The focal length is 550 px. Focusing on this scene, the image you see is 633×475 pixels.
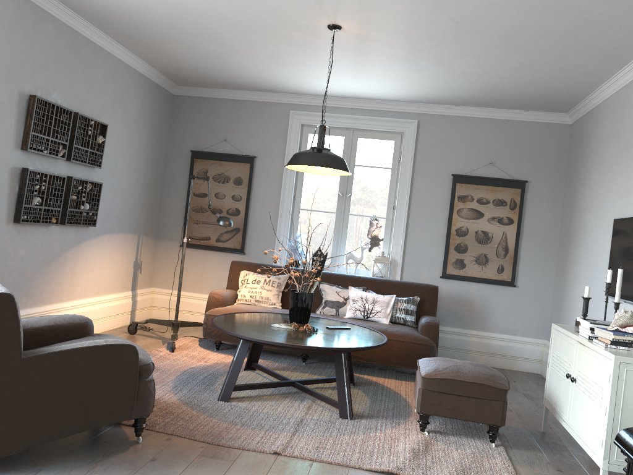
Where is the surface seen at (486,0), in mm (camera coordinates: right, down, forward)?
(1044, -1437, 3373)

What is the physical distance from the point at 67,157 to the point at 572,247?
15.4 ft

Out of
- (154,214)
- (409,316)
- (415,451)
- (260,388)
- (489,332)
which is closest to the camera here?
(415,451)

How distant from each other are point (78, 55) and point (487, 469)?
4.36 m

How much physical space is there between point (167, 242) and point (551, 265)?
14.1 ft

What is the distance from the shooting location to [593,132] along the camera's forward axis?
5.05 m

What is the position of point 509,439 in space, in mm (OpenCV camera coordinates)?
(1263, 1343, 3585)

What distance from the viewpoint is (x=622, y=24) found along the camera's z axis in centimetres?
350

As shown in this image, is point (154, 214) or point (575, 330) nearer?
point (575, 330)

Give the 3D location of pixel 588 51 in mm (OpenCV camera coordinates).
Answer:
(1987, -1329, 4000)

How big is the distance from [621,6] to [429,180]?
292 cm

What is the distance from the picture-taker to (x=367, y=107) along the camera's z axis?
241 inches

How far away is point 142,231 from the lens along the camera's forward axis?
20.0 feet

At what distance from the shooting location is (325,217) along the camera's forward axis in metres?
6.23

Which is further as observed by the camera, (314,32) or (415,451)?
(314,32)

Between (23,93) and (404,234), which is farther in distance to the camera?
(404,234)

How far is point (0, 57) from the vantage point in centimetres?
377

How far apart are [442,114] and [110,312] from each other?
13.4ft

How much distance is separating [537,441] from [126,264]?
4.25 meters

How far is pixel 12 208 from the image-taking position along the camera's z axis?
4040 mm

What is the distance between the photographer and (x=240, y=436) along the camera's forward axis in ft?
10.1

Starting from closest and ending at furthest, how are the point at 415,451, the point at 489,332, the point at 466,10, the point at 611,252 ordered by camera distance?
the point at 415,451
the point at 466,10
the point at 611,252
the point at 489,332

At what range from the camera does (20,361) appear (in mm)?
2422
